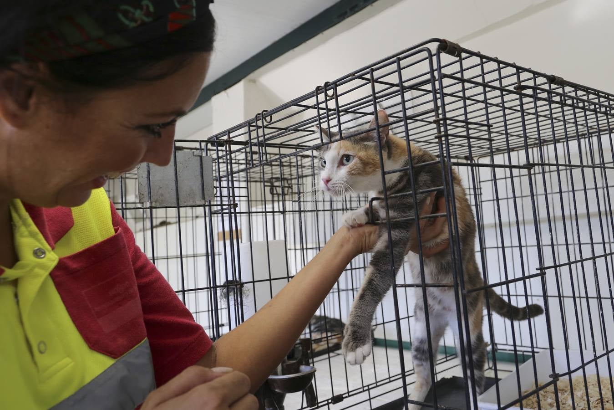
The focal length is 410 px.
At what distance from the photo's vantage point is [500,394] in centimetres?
115

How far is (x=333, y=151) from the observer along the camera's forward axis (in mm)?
1177

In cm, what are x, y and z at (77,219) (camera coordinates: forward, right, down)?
(63, -35, 2)

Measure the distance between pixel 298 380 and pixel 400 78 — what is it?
81 cm

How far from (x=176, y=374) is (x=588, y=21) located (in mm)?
1848

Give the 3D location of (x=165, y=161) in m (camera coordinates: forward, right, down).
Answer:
(0.51, -0.17, -0.05)

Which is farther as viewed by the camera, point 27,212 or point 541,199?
point 541,199

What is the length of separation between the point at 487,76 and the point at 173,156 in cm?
139

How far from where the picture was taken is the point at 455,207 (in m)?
0.60

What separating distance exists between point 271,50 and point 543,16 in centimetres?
160

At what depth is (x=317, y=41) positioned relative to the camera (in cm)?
238

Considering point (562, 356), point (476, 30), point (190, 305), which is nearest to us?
point (562, 356)

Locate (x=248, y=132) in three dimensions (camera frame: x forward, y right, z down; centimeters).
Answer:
(104, -15, -18)

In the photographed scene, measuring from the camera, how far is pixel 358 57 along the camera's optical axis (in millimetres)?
2273

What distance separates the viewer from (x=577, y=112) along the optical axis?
1.51 meters

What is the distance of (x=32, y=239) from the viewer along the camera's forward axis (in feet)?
1.72

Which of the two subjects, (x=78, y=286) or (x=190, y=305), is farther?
(x=190, y=305)

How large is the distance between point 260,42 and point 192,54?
2446 mm

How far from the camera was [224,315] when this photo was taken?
7.95 ft

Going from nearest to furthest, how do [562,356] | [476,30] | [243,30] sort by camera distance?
1. [562,356]
2. [476,30]
3. [243,30]

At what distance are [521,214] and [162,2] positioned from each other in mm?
2001

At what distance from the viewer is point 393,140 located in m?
1.12

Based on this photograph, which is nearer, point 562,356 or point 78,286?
point 78,286
